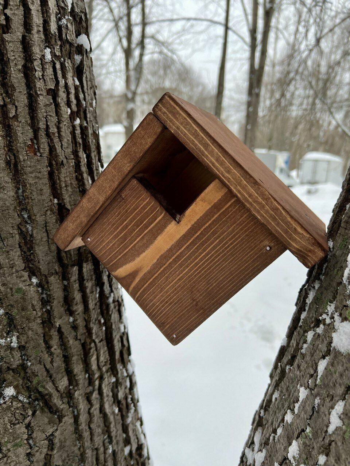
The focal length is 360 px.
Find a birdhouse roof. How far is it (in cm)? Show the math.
Location: (222, 169)
Opposite edges: (113, 158), (323, 223)
Apparent size = sqrt((323 - 113)^2 + (223 - 158)^2) = 220 px
Physical size: about 18.0 cm
Depth = focal length * physical size / apparent size = 360 * 18.0 / 220 = 29.5 cm
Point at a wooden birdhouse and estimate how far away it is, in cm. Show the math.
Location: (188, 218)
Opposite edges: (76, 206), (325, 231)
Apparent size = sqrt((325 - 76)^2 + (231 - 206)^2) = 250 px
Physical size: about 23.3 cm
Depth = focal length * physical size / apparent size = 360 * 23.3 / 250 = 33.6 cm
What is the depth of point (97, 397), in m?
0.443
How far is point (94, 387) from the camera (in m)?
0.438
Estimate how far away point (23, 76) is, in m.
0.345
